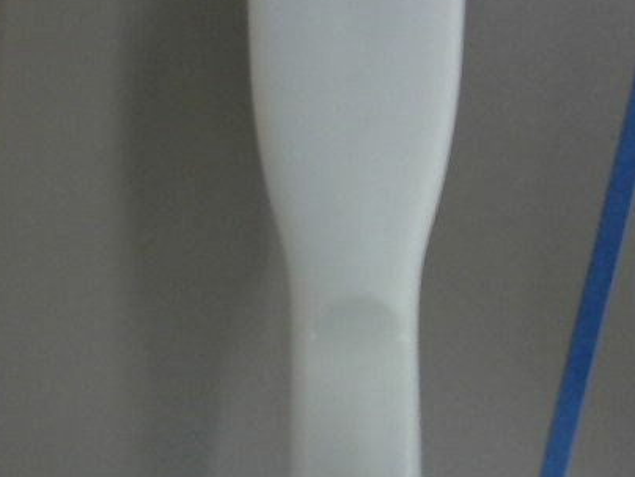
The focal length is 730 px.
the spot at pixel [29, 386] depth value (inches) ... 10.9
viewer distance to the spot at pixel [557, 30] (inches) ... 10.4
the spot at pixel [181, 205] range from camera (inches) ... 10.5
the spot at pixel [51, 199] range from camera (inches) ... 10.4
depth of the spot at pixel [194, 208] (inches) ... 10.5
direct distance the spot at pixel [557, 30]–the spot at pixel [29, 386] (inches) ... 9.4
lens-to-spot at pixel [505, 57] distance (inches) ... 10.4
